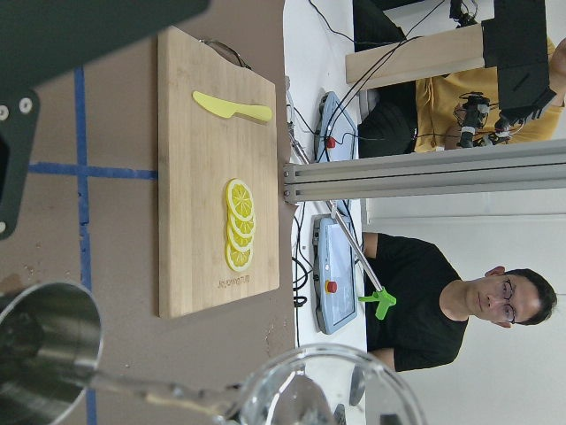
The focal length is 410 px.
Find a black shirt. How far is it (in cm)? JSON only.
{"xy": [411, 267], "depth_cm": 148.5}
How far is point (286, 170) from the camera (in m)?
0.696
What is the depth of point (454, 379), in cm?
241.1
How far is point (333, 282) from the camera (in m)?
1.022
